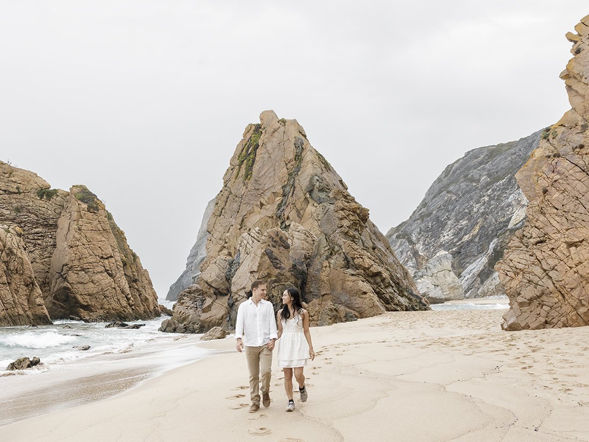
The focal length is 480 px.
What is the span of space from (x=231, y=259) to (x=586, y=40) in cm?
1964

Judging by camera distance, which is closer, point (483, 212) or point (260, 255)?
point (260, 255)

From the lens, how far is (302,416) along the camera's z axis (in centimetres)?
554

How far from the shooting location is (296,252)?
25323 millimetres

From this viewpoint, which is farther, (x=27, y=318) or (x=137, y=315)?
(x=137, y=315)

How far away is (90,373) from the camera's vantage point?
39.7 ft

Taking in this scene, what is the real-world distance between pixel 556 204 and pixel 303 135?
3299 centimetres

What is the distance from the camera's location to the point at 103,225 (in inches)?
1717

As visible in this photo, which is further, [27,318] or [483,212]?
[483,212]

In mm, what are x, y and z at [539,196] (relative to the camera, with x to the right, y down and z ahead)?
(6791, -699, 13634)

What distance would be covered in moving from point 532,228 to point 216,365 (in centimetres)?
927

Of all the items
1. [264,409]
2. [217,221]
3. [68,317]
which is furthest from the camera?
[217,221]

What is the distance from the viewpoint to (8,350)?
57.7ft

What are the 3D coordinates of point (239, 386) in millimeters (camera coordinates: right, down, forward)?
(-876, 2611, 7560)

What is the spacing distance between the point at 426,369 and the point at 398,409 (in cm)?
258

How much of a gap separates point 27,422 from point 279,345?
3807mm

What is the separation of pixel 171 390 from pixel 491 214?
7777cm

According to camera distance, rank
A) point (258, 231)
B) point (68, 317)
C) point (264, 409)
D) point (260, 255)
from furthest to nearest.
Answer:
point (68, 317) → point (258, 231) → point (260, 255) → point (264, 409)

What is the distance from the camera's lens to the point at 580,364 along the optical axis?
746cm

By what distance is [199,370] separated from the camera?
1025 centimetres

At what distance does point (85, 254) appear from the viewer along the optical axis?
4158cm

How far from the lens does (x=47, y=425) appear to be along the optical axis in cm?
622

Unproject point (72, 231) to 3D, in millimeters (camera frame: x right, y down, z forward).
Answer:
(-19752, 895, 41562)
